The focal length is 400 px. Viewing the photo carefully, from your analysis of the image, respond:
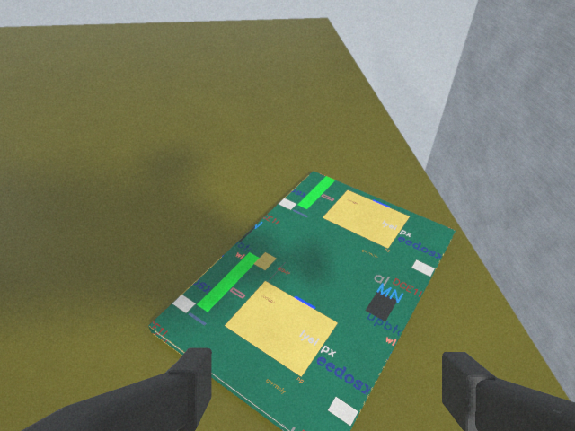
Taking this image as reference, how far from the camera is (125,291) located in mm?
350

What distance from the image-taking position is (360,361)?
29.4cm

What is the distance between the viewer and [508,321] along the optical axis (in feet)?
1.089

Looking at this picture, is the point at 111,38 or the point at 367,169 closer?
the point at 367,169

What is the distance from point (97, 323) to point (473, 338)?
0.304m

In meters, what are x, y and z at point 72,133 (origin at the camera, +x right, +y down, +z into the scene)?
(-0.282, -0.108, 0.529)

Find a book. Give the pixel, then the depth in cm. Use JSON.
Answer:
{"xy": [309, 303], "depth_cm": 33.0}

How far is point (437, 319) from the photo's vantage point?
33.3 centimetres

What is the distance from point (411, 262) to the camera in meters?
0.362

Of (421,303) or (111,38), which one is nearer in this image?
(421,303)

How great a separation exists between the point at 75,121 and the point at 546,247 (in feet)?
2.756

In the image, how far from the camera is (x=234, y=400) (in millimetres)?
284

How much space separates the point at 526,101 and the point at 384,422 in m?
0.747

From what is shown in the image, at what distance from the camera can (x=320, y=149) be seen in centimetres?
51.0

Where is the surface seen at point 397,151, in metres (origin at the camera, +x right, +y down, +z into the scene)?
(0.141, -0.082, 0.509)

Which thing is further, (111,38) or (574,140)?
(111,38)

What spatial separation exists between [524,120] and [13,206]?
0.867 meters

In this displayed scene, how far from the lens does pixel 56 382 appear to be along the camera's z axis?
11.49 inches
